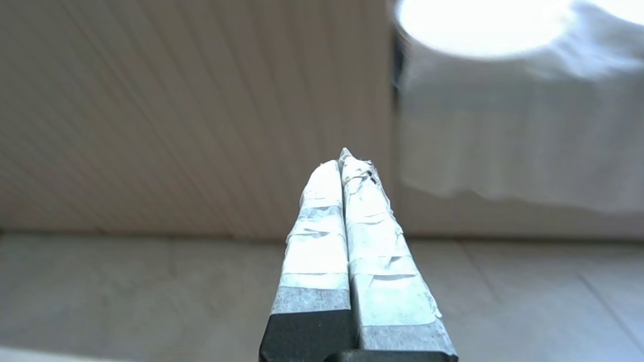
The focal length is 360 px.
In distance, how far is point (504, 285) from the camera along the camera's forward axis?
78.6 cm

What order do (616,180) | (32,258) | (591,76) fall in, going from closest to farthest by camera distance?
(591,76)
(616,180)
(32,258)

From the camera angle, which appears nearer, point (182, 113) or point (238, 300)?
point (182, 113)

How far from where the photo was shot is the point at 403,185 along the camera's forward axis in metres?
0.696

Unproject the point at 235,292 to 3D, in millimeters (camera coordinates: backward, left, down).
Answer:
(-892, 220, 280)

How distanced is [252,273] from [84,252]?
558 millimetres

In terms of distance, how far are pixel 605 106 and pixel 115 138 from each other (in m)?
0.820

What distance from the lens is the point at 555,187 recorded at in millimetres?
644

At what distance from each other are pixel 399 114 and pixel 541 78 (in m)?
0.198

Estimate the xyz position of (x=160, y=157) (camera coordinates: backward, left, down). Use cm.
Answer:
(-71.9, 32.9, -4.8)

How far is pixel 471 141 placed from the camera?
596 mm

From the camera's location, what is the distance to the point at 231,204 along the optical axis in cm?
82.5

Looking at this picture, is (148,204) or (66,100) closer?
(66,100)

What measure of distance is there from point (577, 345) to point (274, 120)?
2.343 ft

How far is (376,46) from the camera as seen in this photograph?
47.7 cm

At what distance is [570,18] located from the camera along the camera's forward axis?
0.539 meters

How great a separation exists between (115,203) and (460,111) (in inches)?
32.21

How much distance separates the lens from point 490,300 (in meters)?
0.773

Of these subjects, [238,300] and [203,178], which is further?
[238,300]

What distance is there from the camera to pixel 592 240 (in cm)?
79.0

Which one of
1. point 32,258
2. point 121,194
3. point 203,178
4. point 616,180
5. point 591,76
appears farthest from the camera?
point 32,258

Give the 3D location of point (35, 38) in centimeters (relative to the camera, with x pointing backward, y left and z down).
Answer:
(-52.7, 43.0, -21.4)

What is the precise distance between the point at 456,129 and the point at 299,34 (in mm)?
289
